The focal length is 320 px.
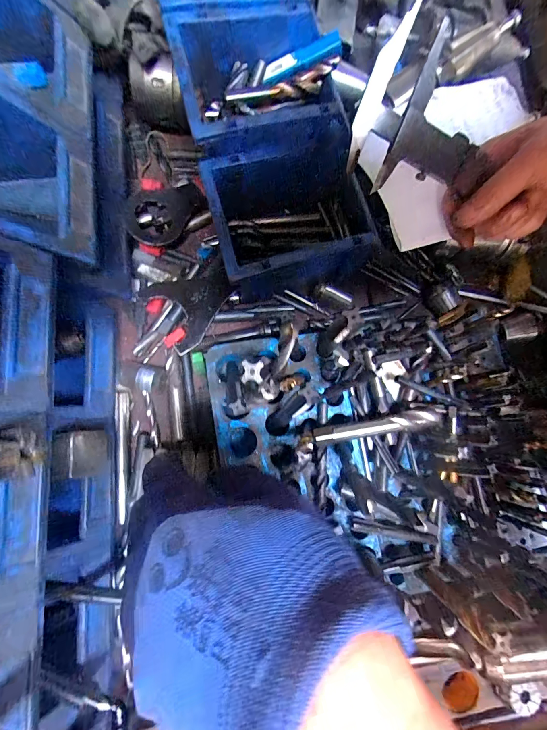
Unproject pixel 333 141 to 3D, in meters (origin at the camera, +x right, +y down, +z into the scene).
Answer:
(0.052, -0.190, 0.277)

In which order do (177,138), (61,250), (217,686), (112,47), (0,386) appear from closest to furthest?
(217,686) < (0,386) < (61,250) < (112,47) < (177,138)

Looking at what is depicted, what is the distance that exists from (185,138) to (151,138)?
3.8 cm

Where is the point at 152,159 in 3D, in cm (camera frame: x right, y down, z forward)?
(-13.2, -22.3, 35.8)

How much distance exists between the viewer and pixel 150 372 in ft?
1.004

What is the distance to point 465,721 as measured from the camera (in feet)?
0.815

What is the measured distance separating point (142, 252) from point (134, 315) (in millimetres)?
65

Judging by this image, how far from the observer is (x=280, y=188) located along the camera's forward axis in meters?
0.300

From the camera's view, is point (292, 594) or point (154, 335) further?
point (154, 335)

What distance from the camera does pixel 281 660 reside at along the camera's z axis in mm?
91

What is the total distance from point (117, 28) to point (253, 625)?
1.482 ft

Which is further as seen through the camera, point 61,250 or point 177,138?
point 177,138

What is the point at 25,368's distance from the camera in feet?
0.649

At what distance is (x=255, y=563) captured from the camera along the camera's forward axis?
0.113m

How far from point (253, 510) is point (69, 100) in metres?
0.333

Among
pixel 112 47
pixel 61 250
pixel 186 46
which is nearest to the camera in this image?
pixel 61 250

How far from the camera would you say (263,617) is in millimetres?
101

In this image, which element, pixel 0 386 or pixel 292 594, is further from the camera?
pixel 0 386

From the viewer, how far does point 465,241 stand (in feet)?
0.891

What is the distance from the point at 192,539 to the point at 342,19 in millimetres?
536

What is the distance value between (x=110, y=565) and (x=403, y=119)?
0.423 m

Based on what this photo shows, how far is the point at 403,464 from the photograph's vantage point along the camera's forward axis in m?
0.279

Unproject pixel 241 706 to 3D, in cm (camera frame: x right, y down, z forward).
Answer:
(-0.9, 10.0, 9.2)
